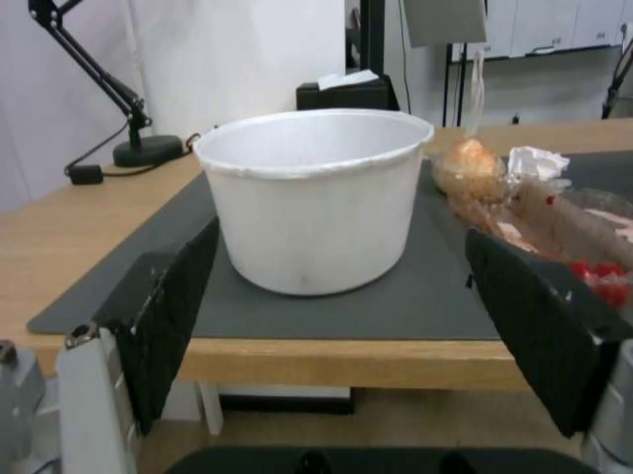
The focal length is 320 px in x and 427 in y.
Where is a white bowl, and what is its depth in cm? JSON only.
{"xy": [316, 198], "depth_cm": 23.0}
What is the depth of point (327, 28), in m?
0.791
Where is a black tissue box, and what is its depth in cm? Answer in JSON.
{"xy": [343, 93], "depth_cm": 66.3}
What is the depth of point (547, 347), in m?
0.085
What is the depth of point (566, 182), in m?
0.440
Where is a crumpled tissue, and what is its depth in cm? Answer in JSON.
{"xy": [535, 162], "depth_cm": 42.1}
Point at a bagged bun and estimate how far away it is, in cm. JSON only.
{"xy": [470, 167], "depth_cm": 40.3}
